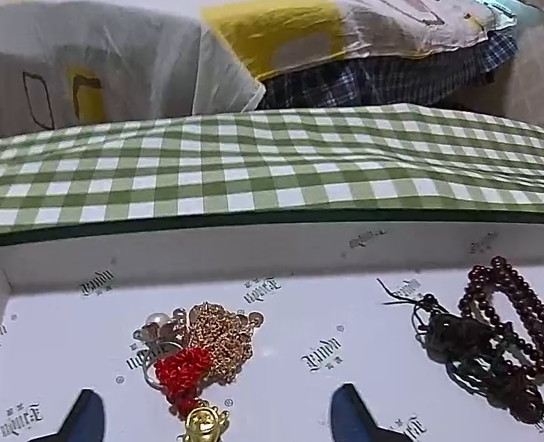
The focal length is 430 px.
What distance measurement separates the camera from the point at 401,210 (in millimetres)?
195

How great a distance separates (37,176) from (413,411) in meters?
0.266

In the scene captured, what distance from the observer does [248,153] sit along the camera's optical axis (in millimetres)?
314

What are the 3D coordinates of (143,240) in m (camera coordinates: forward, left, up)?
(0.180, 0.056, -0.008)

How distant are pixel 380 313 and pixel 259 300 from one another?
0.056m

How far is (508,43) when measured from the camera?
3.836 feet

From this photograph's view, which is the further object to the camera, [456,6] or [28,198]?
[456,6]

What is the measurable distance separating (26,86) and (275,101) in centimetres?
47.6

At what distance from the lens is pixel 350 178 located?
26.1cm

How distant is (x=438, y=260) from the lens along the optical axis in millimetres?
213

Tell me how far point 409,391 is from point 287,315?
6.3 cm

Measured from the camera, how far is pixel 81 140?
0.352m

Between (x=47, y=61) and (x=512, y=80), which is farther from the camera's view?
(x=512, y=80)

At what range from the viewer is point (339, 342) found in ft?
0.571

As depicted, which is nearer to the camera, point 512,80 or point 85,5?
point 85,5

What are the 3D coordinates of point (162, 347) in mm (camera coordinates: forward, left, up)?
(161, 44, -50)

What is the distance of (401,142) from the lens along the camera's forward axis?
367 millimetres

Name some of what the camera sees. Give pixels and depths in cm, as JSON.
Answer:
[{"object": "shallow box", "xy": [47, 267], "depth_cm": 17.7}]
